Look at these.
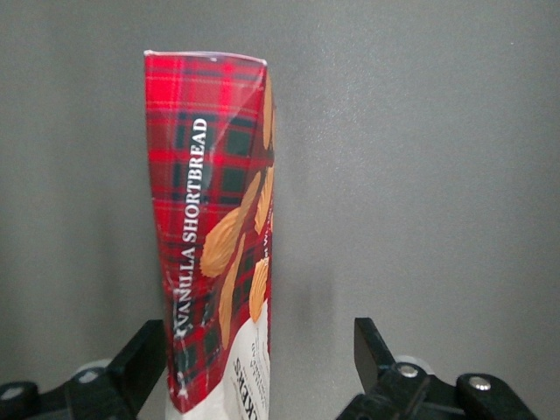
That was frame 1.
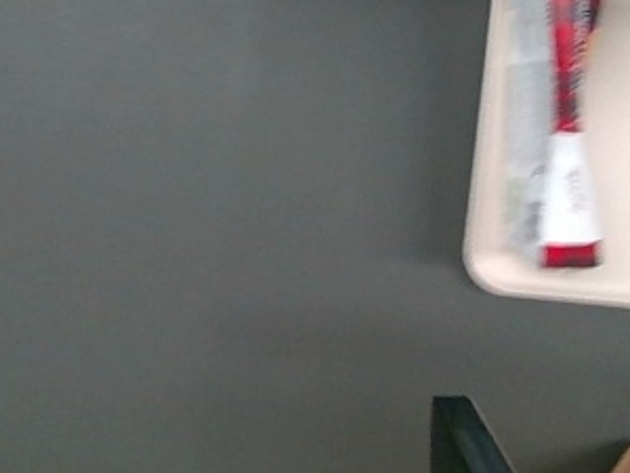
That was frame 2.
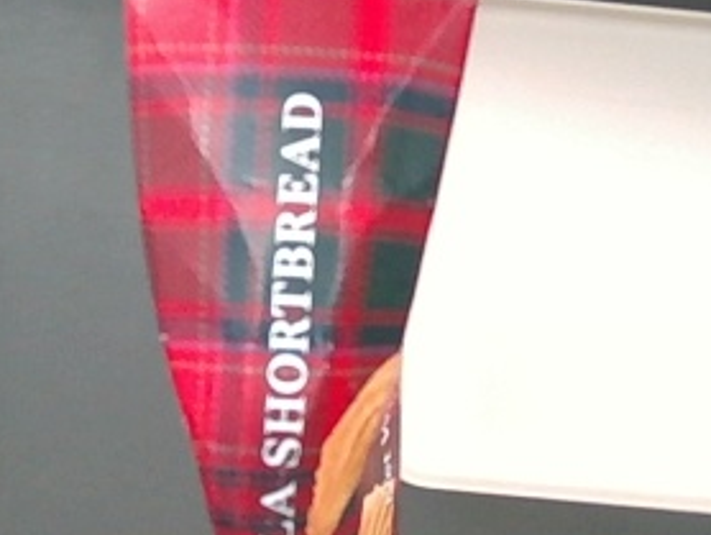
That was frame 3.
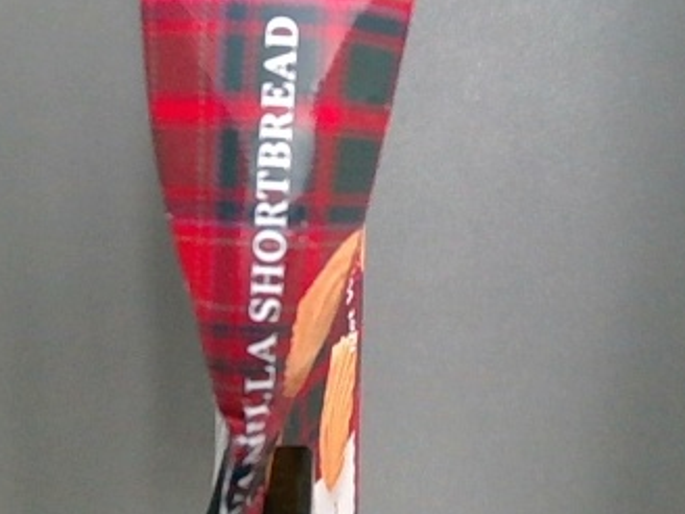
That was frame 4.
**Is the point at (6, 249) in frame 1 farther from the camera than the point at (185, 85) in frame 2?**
no

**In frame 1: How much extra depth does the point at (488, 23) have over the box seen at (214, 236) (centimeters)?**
roughly 9.8 cm

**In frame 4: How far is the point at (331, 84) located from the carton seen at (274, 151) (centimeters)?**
roughly 1.2 cm

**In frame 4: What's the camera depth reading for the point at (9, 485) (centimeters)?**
roughly 43.9 cm

